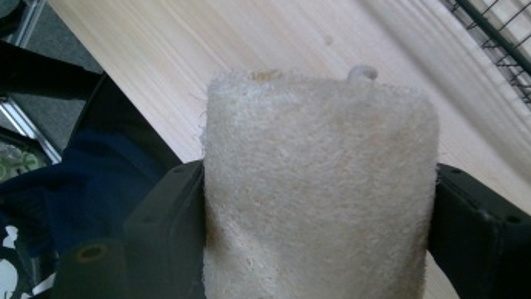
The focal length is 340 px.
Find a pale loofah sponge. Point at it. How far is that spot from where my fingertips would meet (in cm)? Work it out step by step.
Where the fingertips would meet: at (309, 181), depth ≈ 11.2 cm
Pale loofah sponge: at (320, 159), depth ≈ 6.8 cm
Forward = object depth - fingertip depth = 6.8 - 11.2 = -4.4 cm
Right of the fingertips ≈ -0.1 cm
Down from the fingertips ≈ -0.7 cm
Total distance = √(forward² + right² + down²) = √((-4.4)² + (-0.1)² + (-0.7)²) = 4.5 cm
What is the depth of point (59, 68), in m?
0.472
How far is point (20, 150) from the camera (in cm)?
130.3
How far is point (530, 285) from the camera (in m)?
0.067
